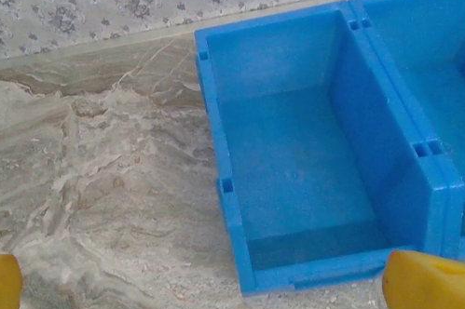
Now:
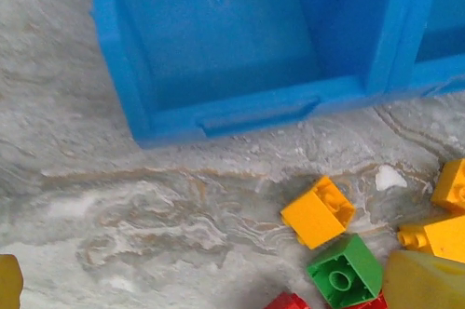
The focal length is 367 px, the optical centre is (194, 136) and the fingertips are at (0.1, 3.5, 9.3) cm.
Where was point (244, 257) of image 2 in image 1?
out of view
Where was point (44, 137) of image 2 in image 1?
[160, 281]
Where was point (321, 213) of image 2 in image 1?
out of view
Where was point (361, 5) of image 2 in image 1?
[409, 194]
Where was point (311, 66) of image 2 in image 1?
[374, 228]
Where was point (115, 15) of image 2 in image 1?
[239, 207]
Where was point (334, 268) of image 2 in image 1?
out of view
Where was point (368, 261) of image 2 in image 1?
out of view
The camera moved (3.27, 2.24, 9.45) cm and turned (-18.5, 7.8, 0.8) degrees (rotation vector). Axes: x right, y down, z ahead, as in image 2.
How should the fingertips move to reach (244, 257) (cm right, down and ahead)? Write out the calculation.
In image 1: out of view, so can't triangulate
Depth by eye: about 25.1 cm
Right of the camera = (x - centre x) * depth / focal length = (244 - 194) * 25.1 / 367 = 3.4 cm
Down from the camera = (y - centre y) * depth / focal length = (257 - 136) * 25.1 / 367 = 8.3 cm
From the fingertips = (right, down, depth) - fingertips = (3.4, 8.3, 25.1) - (0.1, 3.5, 9.3) = (3.3, 4.8, 15.8) cm
Between the fingers? no
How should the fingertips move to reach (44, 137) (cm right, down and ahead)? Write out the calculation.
In image 1: (160, 281)
Lens distortion: small
With the camera's turn undone = (160, 281) rotated by (18.5, -7.8, -0.8) degrees = (114, 158)
Parallax in x = 114 - 44 = 70 px
Pixels from centre = 114 - 194 = -80 px
Depth = (focal length * move right - pixels from centre * move ahead) / parallax = (367 * 3.27 - (-80) * 9.45) / 70 = (1200.09 - (-756)) / 70 = 1956.09 / 70 = 27.9 cm
Right of the camera = (x - centre x) * depth / focal length = (44 - 194) * 27.9 / 367 = -11.4 cm
Down from the camera = (y - centre y) * depth / focal length = (137 - 136) * 27.9 / 367 = 0.1 cm
From the fingertips = (right, down, depth) - fingertips = (-11.4, 0.1, 27.9) - (0.1, 3.5, 9.3) = (-11.5, -3.4, 18.6) cm
Between the fingers? no
